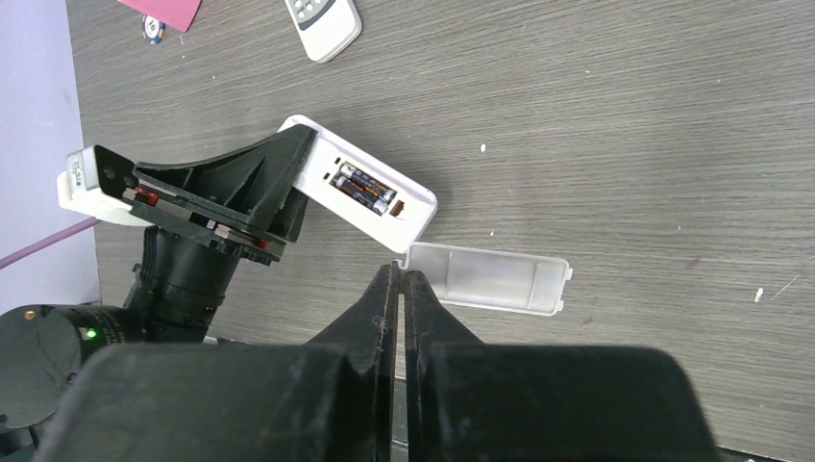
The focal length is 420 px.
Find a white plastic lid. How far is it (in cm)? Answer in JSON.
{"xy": [490, 279], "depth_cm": 14.5}
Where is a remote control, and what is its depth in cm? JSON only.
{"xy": [332, 24], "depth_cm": 33.4}
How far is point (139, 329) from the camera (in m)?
0.250
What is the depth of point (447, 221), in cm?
32.1
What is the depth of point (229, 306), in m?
0.461
